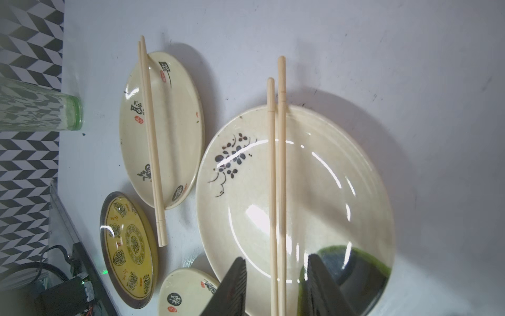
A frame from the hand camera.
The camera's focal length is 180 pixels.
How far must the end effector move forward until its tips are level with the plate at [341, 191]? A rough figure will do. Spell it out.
Three centimetres
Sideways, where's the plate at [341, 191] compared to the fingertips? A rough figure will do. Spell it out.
Five centimetres right
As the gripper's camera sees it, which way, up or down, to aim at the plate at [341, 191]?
Up
